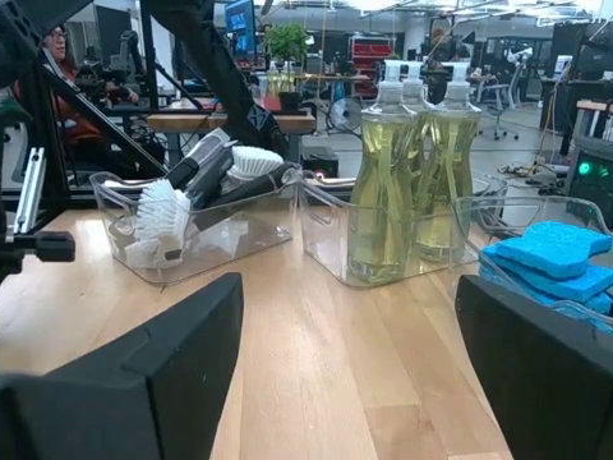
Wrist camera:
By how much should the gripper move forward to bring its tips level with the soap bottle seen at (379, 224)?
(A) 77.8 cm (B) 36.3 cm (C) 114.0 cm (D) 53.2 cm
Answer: (B) 36.3 cm
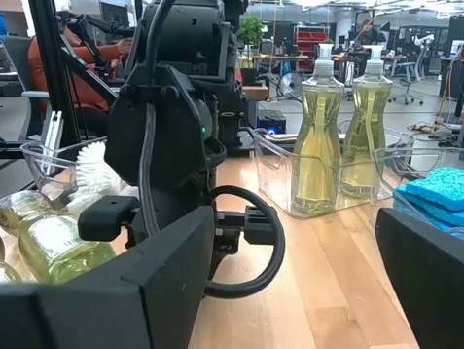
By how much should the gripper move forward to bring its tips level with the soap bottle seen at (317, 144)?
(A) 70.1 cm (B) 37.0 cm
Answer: (B) 37.0 cm
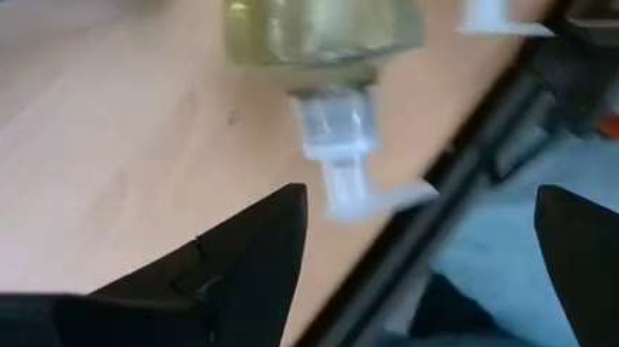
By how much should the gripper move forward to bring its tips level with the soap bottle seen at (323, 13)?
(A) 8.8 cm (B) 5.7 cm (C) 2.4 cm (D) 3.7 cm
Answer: (D) 3.7 cm
